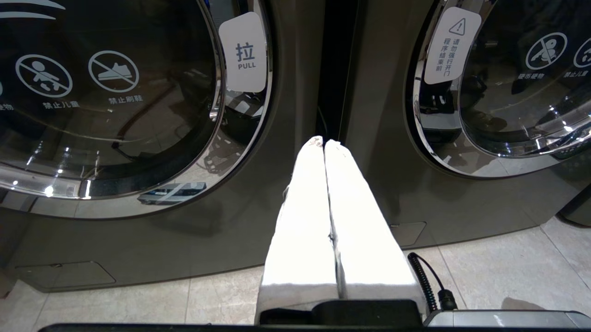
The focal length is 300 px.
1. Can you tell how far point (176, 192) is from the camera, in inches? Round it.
around 20 in
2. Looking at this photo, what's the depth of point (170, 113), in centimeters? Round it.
around 41 cm
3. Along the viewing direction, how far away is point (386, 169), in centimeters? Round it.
around 55 cm
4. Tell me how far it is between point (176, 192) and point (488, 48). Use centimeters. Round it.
around 51 cm
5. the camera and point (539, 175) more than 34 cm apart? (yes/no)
yes
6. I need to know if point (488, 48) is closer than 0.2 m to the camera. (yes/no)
no
